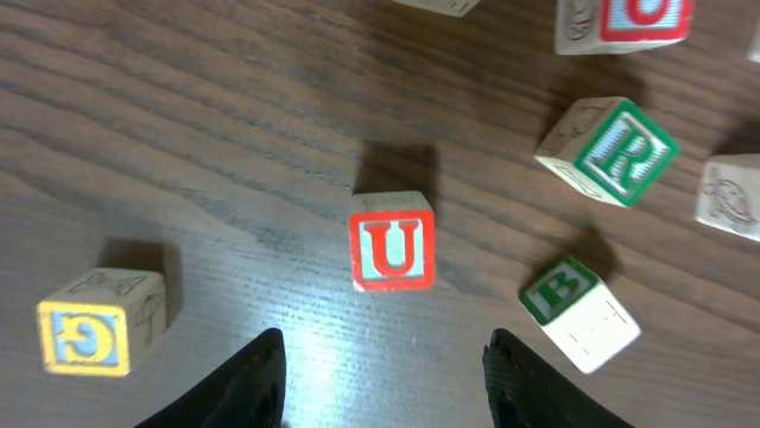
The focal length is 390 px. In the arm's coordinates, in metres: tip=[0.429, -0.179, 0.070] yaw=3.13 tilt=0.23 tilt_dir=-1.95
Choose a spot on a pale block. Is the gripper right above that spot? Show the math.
Pale block: pixel (729, 186)
Spot straight below the gripper: (370, 277)
Gap right in the image ≈ 0.147 m
Gap up in the image ≈ 0.031 m
Image right, in the arm's axes = (cos(yaw), sin(yaw)) = (cos(3.13), sin(3.13)) = (-1.000, 0.012)
Image up, in the arm's axes = (-sin(yaw), cos(yaw)) = (-0.012, -1.000)
Move = gap right × image right + gap up × image up = 0.147 × (-1.000, 0.012) + 0.031 × (-0.012, -1.000) = (-0.147, -0.029) m
New position = tip + move = (0.429, -0.179) + (-0.147, -0.029) = (0.282, -0.208) m
Distance to move = √((-0.147)² + (-0.029)²) = 0.150 m
Lined up (within 0.02 m)? 0.150 ≥ 0.02, so no
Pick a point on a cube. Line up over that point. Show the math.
Cube: pixel (392, 220)
Spot straight below the gripper: (370, 277)
Gap right in the image ≈ 0.008 m
Gap up in the image ≈ 0.021 m
Image right, in the arm's axes = (cos(yaw), sin(yaw)) = (cos(3.13), sin(3.13)) = (-1.000, 0.012)
Image up, in the arm's axes = (-sin(yaw), cos(yaw)) = (-0.012, -1.000)
Move = gap right × image right + gap up × image up = 0.008 × (-1.000, 0.012) + 0.021 × (-0.012, -1.000) = (-0.008, -0.021) m
New position = tip + move = (0.429, -0.179) + (-0.008, -0.021) = (0.421, -0.200) m
Distance to move = √((-0.008)² + (-0.021)²) = 0.022 m
Already lined up (within 0.02 m)? 0.022 ≥ 0.02, so no
